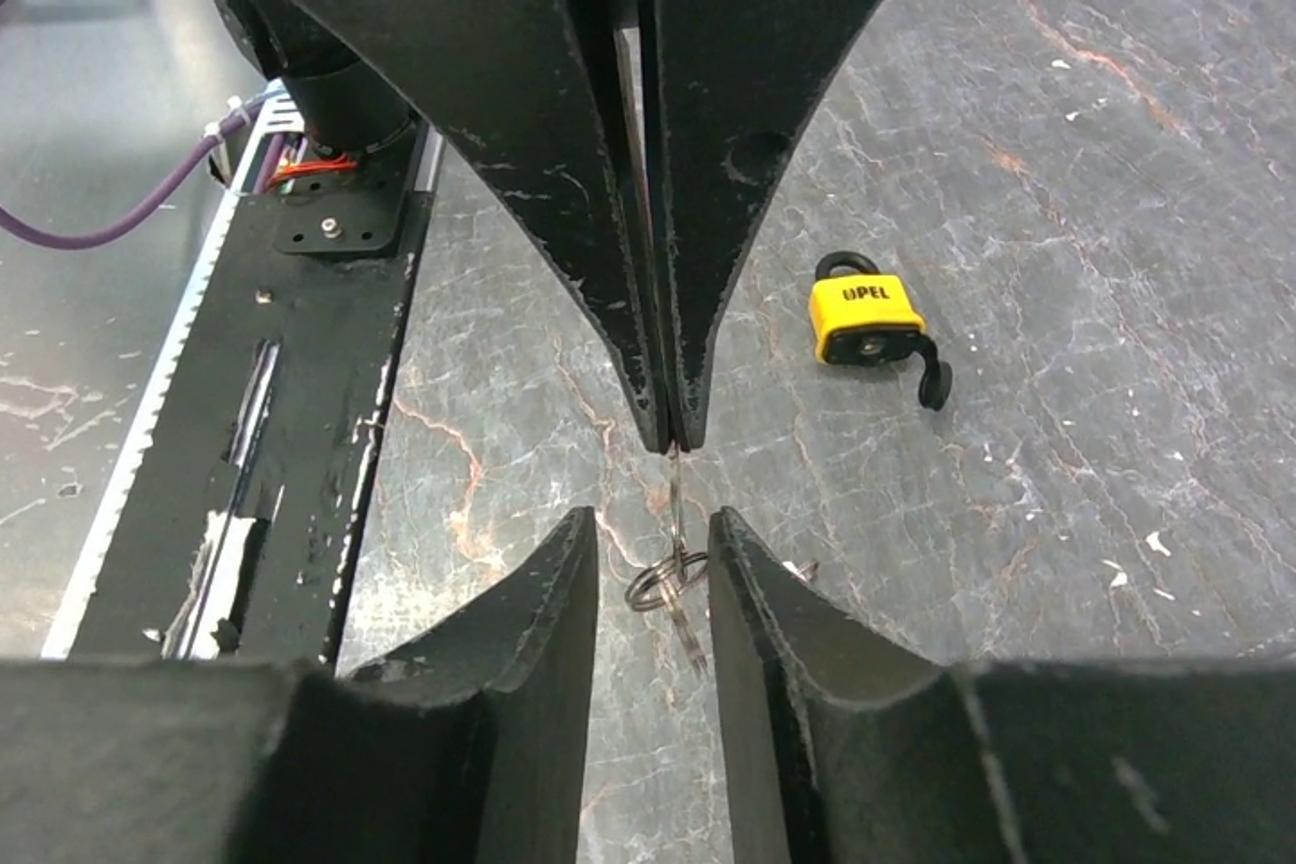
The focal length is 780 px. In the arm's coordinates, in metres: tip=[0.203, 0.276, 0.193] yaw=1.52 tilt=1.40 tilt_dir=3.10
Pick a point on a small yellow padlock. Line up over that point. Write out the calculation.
Small yellow padlock: pixel (868, 324)
Going straight down, the gripper lands at: (677, 703)
Error right in the image ≈ 0.091 m
Error up in the image ≈ 0.161 m
Image right, in the arm's axes = (cos(yaw), sin(yaw)) = (cos(1.52), sin(1.52)) = (0.051, 0.999)
Image up, in the arm's axes = (-sin(yaw), cos(yaw)) = (-0.999, 0.051)
Move = error right · image right + error up · image up = 0.091 · (0.051, 0.999) + 0.161 · (-0.999, 0.051) = (-0.156, 0.099) m
Goal = tip + move = (0.203, 0.276) + (-0.156, 0.099) = (0.047, 0.375) m
Length of the move = √((-0.156)² + 0.099²) = 0.185 m
Lined up before the move (within 0.02 m)? 0.185 ≥ 0.02, so no
